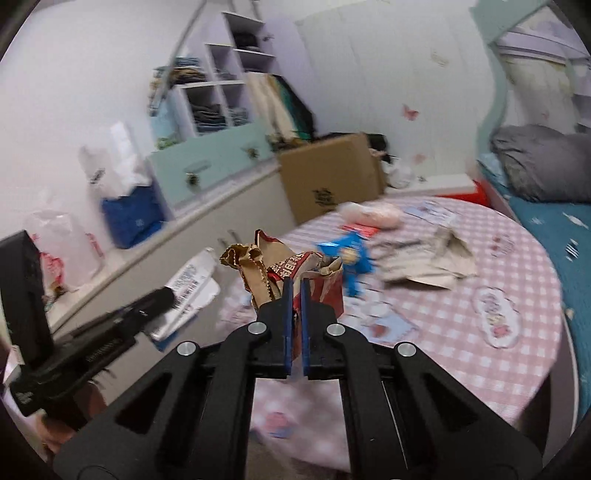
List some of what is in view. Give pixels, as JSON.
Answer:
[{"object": "crumpled red-and-brown paper bag", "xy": [292, 270]}, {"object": "pink checked desk", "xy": [517, 281]}]

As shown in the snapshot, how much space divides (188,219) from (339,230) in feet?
1.899

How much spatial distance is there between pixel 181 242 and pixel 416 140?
1611 mm

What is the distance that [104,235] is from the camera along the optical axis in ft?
2.615

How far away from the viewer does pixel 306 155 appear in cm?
112.2

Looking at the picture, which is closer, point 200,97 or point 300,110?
point 200,97

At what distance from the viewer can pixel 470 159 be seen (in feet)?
4.149

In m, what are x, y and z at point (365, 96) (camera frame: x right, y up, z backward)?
(0.499, 0.958, -1.423)

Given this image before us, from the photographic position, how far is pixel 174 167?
0.823 meters

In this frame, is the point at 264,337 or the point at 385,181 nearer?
the point at 264,337

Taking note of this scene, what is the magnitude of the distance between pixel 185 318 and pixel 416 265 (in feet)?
0.942

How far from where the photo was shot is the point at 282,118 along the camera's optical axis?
1274mm

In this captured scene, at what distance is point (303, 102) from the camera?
1464 mm

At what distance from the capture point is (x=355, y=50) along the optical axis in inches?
49.45

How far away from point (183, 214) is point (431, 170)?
164.5 centimetres

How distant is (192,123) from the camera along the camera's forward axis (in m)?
0.900

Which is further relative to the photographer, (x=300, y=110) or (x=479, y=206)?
(x=300, y=110)

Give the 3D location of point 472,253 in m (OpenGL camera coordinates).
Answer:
(0.258, -0.038, -0.260)
